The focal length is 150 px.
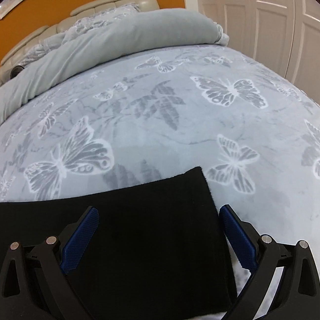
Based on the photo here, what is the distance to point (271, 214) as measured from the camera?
0.103 metres

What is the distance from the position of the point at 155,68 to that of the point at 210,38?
0.303m

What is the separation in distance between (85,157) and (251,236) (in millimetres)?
184

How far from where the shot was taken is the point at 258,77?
0.815 ft

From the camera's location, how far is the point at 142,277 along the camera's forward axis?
0.089m

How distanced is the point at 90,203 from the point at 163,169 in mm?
79

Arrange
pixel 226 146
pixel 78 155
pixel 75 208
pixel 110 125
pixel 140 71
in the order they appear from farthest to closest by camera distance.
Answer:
pixel 140 71, pixel 110 125, pixel 78 155, pixel 226 146, pixel 75 208

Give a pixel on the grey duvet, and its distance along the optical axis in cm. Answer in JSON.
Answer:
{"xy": [109, 49], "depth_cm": 37.7}

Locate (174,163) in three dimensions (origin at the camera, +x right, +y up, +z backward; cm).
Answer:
(1.4, -0.3, -14.9)

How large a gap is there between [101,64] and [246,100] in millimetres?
459

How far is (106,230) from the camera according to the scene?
0.115 metres

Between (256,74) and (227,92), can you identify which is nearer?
(227,92)

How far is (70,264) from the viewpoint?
0.058 metres

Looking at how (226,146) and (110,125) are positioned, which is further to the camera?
(110,125)

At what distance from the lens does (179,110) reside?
0.197 metres

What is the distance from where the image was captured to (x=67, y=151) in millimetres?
184

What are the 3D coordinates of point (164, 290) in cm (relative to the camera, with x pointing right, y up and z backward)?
(0.3, -9.5, -8.1)

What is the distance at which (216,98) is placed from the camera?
205mm
